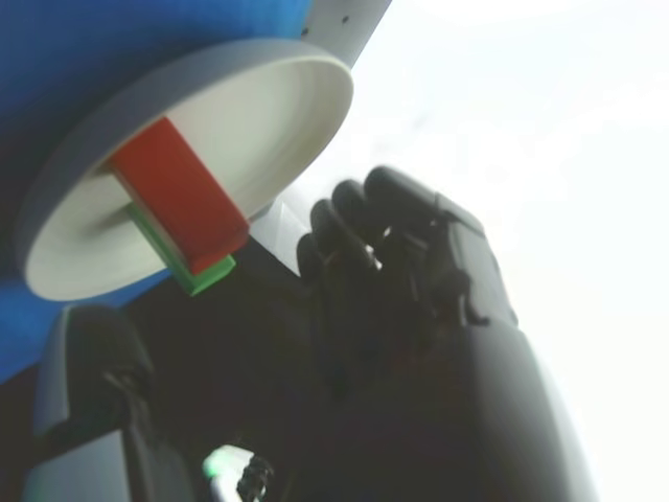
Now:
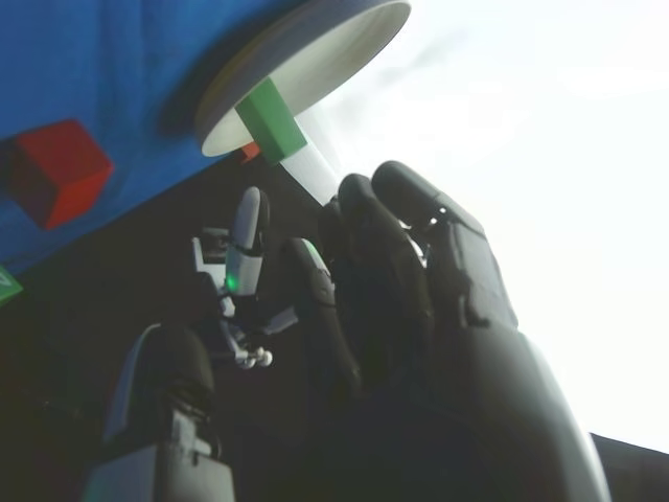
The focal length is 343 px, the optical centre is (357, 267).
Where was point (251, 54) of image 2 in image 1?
[43, 208]
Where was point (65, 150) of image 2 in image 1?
out of view
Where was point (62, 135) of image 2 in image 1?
out of view
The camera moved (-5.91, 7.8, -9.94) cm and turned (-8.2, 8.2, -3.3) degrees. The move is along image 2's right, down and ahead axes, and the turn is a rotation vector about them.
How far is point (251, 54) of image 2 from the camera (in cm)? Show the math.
Match in image 1: (43, 208)
Lens distortion: small
Corrected for the turn = (43, 208) rotated by (8.2, -8.2, 3.3) degrees = (-73, 117)
Shift in x = -73 - 251 = -324 px
Pixels from centre = -73 - 357 = -430 px
Depth = (focal length * move right - pixels from centre * move ahead) / shift = (343 * (-5.91) - (-430) * (-9.94)) / (-324) = (-2027.13 - 4274.2) / (-324) = -6301.33 / (-324) = 19.4 cm
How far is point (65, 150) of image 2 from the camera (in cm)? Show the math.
Match in image 1: out of view, so can't triangulate
Depth by eye ≈ 16.3 cm
